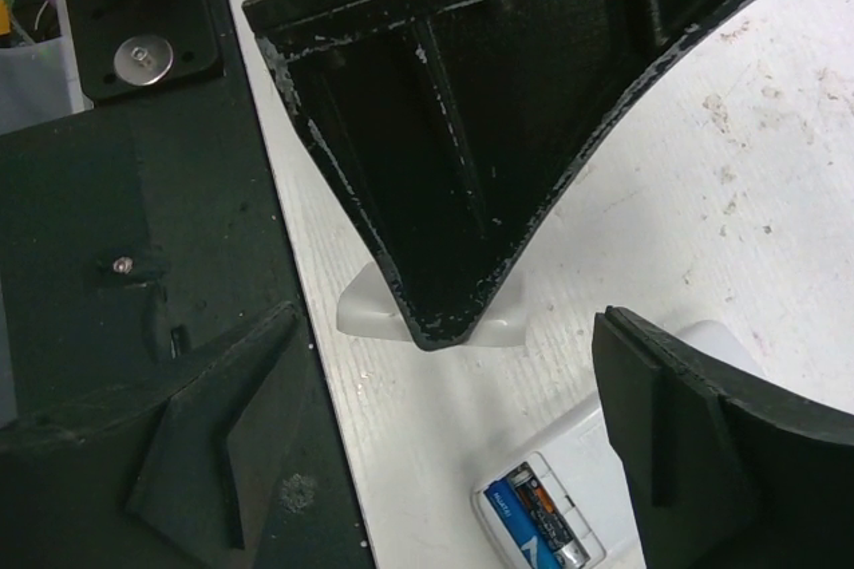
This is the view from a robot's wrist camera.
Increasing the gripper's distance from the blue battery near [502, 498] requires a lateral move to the left.
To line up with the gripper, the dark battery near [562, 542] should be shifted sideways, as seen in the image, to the left.
